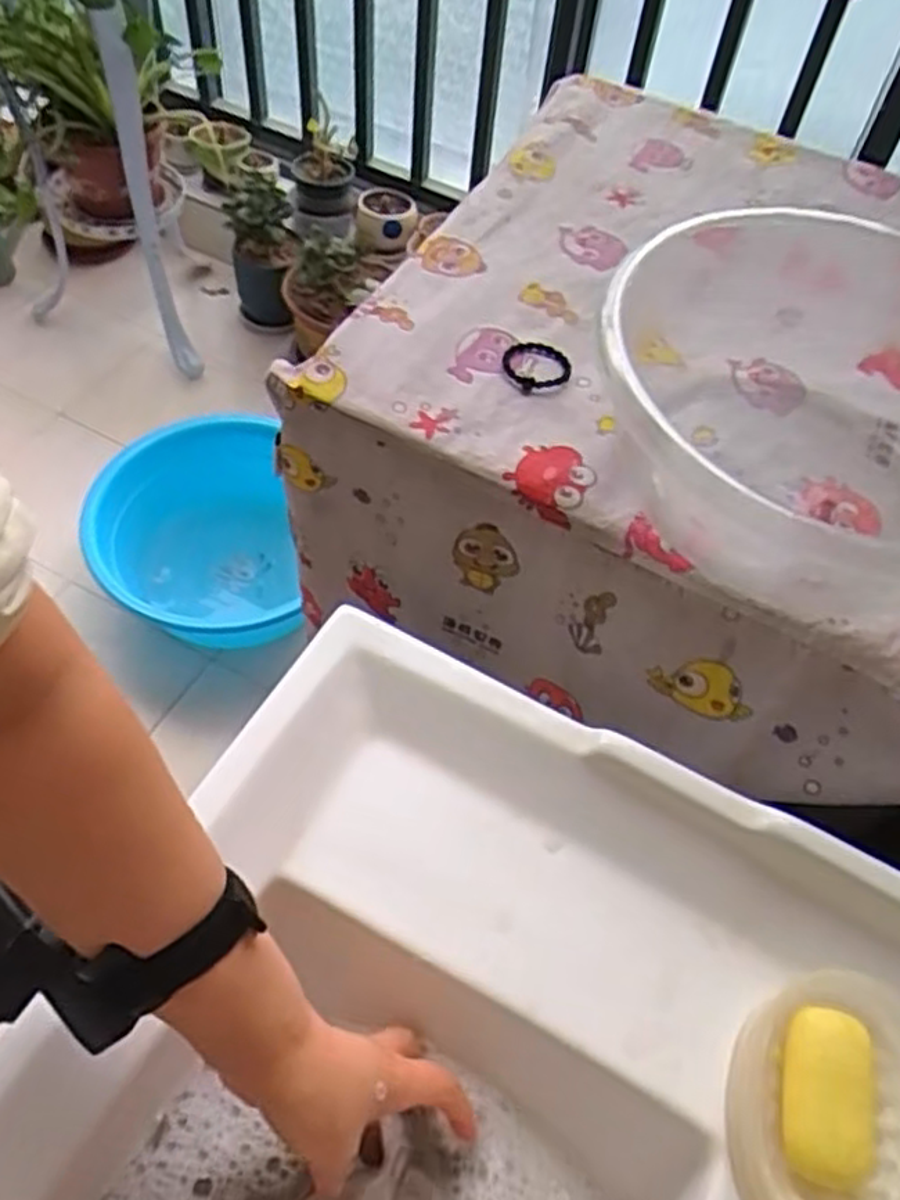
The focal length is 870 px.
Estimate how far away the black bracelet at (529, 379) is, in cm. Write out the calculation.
Edges: (501, 369), (572, 369)
Physical size ≈ 5.4 cm
Apparent size = 572 − 501 = 71 px
Depth = focal length × physical size / apparent size = 870 × 5.4 / 71 = 66.2 cm
